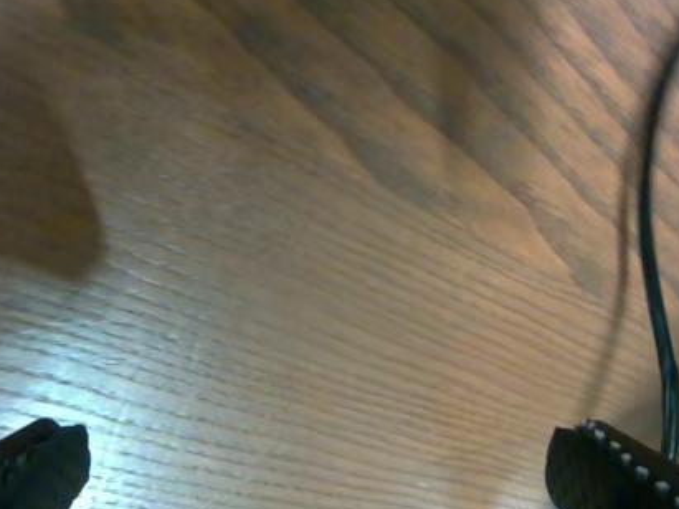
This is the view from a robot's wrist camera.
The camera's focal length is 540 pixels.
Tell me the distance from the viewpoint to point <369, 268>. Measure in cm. Approximately 14.7 cm.
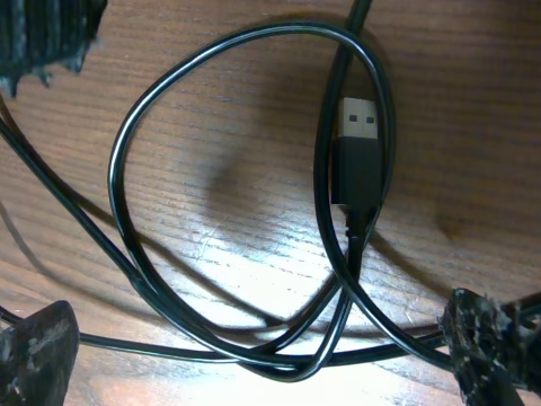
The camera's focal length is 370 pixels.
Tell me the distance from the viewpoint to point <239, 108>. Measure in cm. Approximately 13.1 cm.
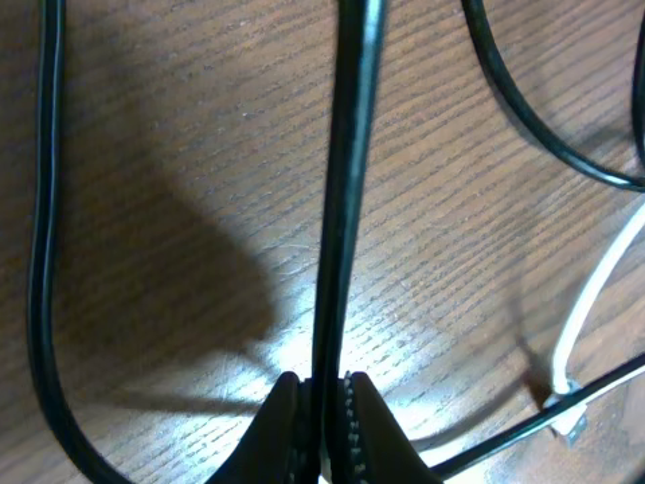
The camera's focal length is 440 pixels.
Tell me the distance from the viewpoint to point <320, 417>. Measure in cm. Approximately 8.5 cm.
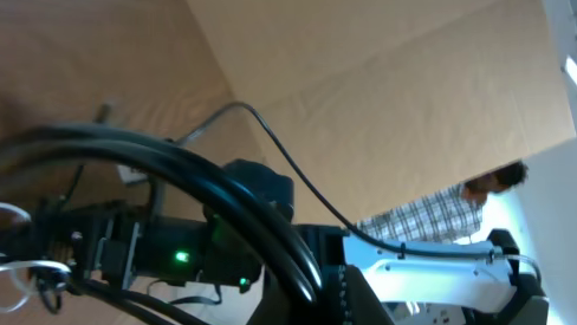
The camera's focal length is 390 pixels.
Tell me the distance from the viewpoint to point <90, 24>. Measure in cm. Approximately 60.2 cm.
